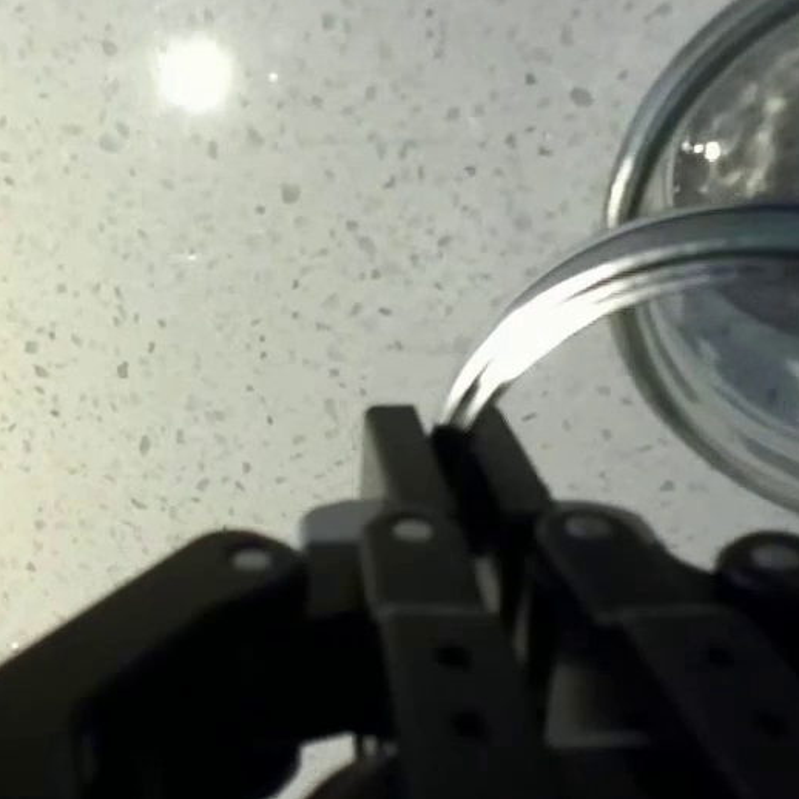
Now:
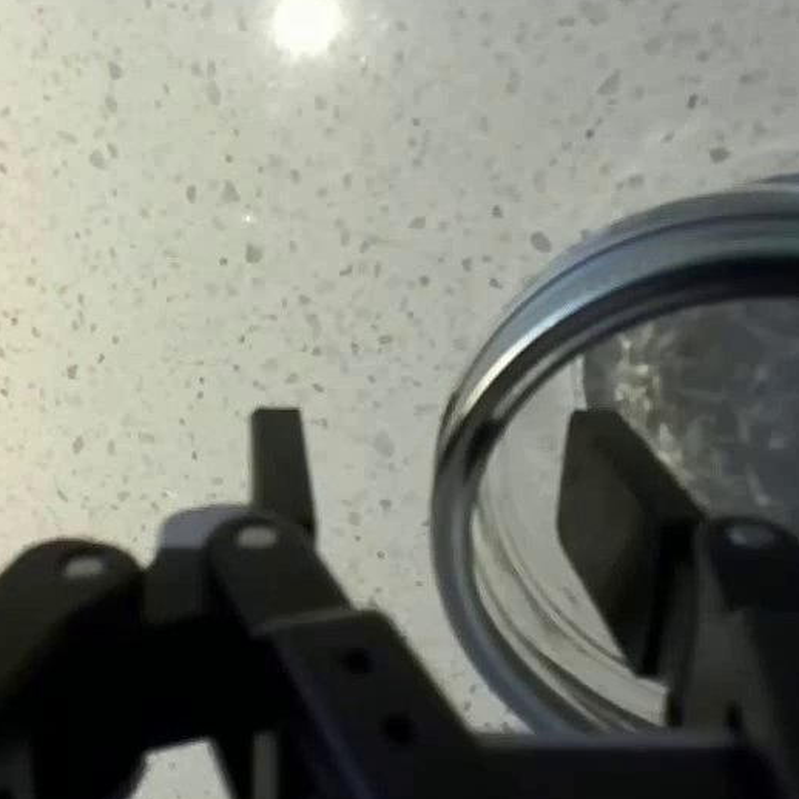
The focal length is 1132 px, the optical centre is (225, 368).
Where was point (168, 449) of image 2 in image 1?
[241, 421]
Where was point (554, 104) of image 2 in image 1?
out of view
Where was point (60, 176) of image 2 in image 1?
[72, 171]
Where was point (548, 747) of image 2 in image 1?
on the gripper
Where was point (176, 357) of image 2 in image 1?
[230, 322]
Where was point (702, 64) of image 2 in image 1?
out of view
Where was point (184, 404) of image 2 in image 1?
[248, 370]
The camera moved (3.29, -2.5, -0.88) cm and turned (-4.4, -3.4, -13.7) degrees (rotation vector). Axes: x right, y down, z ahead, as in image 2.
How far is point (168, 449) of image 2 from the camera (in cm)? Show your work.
Match in image 1: (241, 421)
Lens distortion: small
Without the rotation = (241, 421) rotated by (4.4, 3.4, 13.7) degrees = (305, 345)
Parallax in x = 305 - 168 = 137 px
Pixels from centre = 305 - 225 = 80 px
Depth = (focal length * move right - pixels from centre * move ahead) / parallax = (1132 * 3.29 - 80 * (-0.88)) / 137 = (3724.28 - (-70.4)) / 137 = 3794.68 / 137 = 27.7 cm
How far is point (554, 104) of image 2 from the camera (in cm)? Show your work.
Match in image 1: out of view, so can't triangulate
Depth ≈ 21.0 cm
